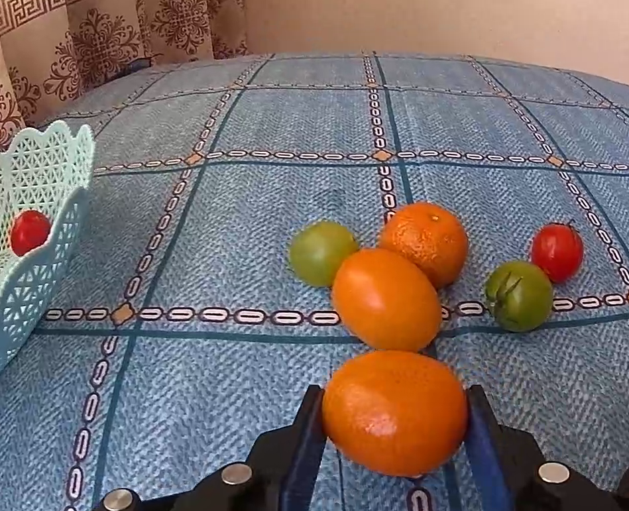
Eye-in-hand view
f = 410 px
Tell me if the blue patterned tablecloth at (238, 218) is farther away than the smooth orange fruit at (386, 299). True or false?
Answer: True.
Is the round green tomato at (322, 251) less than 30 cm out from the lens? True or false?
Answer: True.
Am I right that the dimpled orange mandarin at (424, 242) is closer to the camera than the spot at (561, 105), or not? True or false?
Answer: True.
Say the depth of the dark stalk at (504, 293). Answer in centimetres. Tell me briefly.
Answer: Along the camera's viewing axis, the dark stalk at (504, 293) is 14.7 cm out.
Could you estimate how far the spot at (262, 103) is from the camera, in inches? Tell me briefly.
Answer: The spot at (262, 103) has a depth from the camera of 12.7 in.
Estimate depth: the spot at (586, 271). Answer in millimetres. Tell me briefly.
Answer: In this image, the depth of the spot at (586, 271) is roughly 177 mm.
